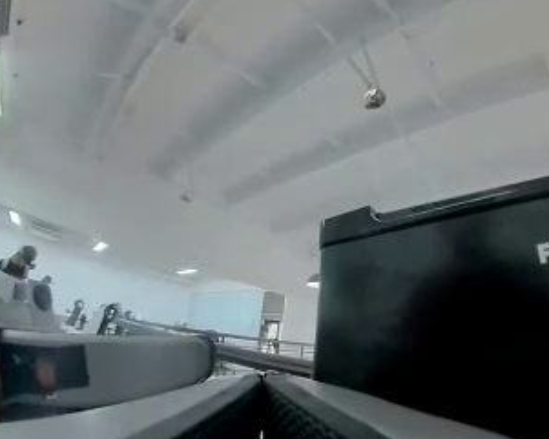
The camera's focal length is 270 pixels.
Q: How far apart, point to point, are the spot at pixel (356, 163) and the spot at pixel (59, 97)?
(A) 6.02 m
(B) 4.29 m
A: (B) 4.29 m
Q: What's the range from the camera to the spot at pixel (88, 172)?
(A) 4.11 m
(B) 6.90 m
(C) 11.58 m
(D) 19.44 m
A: (A) 4.11 m
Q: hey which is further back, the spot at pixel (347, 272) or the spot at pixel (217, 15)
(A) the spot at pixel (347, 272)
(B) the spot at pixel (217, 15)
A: (B) the spot at pixel (217, 15)
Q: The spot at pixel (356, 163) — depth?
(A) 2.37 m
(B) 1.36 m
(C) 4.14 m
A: (C) 4.14 m
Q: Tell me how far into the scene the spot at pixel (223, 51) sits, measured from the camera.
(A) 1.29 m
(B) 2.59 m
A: (B) 2.59 m
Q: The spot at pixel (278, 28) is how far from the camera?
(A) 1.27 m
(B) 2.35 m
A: (B) 2.35 m
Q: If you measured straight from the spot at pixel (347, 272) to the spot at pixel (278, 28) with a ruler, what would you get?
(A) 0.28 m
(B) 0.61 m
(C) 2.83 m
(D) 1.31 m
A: (C) 2.83 m
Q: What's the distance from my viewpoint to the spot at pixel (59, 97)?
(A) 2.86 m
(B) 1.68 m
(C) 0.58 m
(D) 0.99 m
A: (A) 2.86 m
